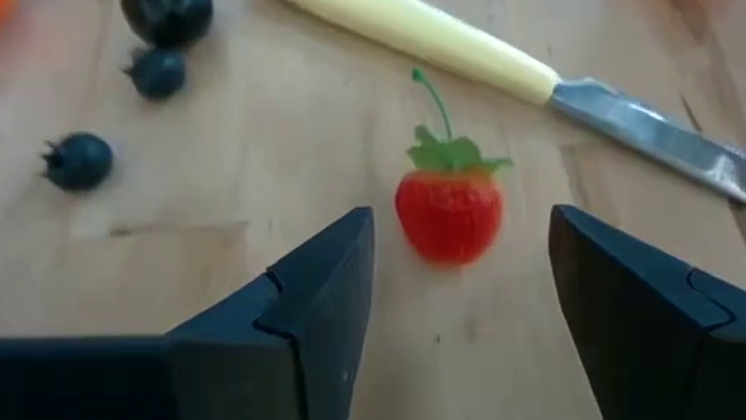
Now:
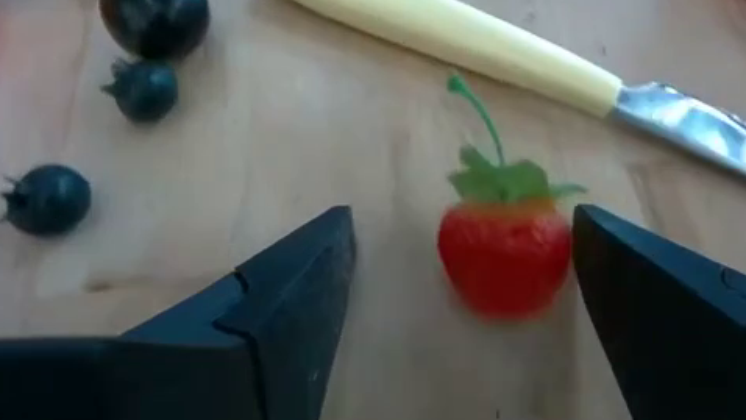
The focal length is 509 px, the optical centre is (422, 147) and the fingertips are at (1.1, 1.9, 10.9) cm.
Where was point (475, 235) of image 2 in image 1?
[424, 196]
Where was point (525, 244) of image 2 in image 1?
[462, 203]
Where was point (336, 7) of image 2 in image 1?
[320, 6]
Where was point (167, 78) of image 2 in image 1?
[177, 64]
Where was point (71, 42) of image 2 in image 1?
[93, 29]
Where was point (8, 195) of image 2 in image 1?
[48, 157]
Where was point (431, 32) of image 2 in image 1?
[401, 30]
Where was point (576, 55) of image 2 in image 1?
[524, 53]
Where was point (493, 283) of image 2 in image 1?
[438, 234]
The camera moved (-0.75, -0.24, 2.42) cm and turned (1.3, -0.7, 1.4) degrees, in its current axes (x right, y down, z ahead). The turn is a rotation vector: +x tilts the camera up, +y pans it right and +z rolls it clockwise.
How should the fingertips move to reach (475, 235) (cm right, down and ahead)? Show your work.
Same point in image 1: (424, 196)
Lens distortion: small
Without the rotation = (424, 196) rotated by (-1.3, 0.7, -1.4) degrees = (432, 208)
Parallax in x = 432 − 475 = -43 px
Pixels from centre = 432 − 422 = 10 px
Depth = (focal length × move right − pixels from centre × move ahead) / parallax = (509 × (-0.75) − 10 × 2.42) / (-43) = (-381.75 − 24.2) / (-43) = -405.95 / (-43) = 9.4 cm
Right of the camera = (x − centre x) × depth / focal length = (475 − 422) × 9.4 / 509 = 1.0 cm
Down from the camera = (y − centre y) × depth / focal length = (235 − 147) × 9.4 / 509 = 1.6 cm
Offset = (right, down, depth) − fingertips = (1.0, 1.6, 9.4) − (1.1, 1.9, 10.9) = (-0.1, -0.3, -1.5) cm
If I closed now, would that point be between the fingertips? yes
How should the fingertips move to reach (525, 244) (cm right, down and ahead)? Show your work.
Same point in image 1: (462, 203)
Lens distortion: small
Without the rotation = (462, 203) rotated by (-1.3, 0.7, -1.4) degrees = (470, 214)
Parallax in x = 470 − 525 = -55 px
Pixels from centre = 470 − 422 = 48 px
Depth = (focal length × move right − pixels from centre × move ahead) / parallax = (509 × (-0.75) − 48 × 2.42) / (-55) = (-381.75 − 116.16) / (-55) = -497.91 / (-55) = 9.1 cm
Right of the camera = (x − centre x) × depth / focal length = (525 − 422) × 9.1 / 509 = 1.8 cm
Down from the camera = (y − centre y) × depth / focal length = (244 − 147) × 9.1 / 509 = 1.7 cm
Offset = (right, down, depth) − fingertips = (1.8, 1.7, 9.1) − (1.1, 1.9, 10.9) = (0.7, -0.2, -1.8) cm
If I closed now, would that point be between the fingertips? yes
